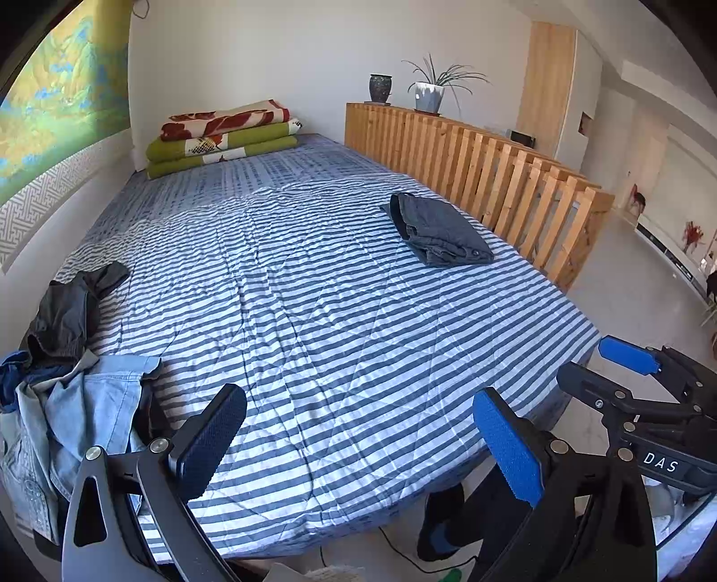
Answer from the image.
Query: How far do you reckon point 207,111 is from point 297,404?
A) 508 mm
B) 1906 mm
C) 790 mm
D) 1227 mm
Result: B
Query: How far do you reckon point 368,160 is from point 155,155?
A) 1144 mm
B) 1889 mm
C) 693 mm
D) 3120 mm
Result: A
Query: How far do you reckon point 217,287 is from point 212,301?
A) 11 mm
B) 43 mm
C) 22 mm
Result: B
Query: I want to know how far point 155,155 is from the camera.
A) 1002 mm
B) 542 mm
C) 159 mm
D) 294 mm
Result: A
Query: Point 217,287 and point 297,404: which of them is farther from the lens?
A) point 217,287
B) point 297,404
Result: A
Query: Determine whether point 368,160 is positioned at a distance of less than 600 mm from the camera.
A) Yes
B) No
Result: B
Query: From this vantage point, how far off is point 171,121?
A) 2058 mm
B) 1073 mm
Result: B
